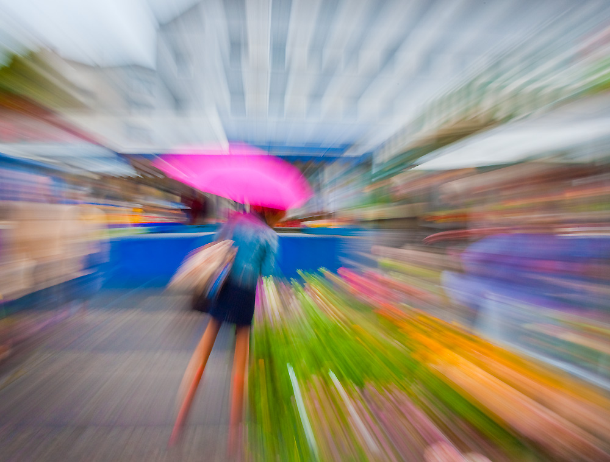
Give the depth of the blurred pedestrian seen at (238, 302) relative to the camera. About 208.5 cm.
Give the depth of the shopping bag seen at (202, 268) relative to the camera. About 204.8 cm.
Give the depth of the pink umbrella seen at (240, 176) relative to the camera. About 210.6 cm.
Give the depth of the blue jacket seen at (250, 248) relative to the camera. About 206.9 cm.
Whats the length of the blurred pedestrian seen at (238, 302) That's around 152.9 cm.
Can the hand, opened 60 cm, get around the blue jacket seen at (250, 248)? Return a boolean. True
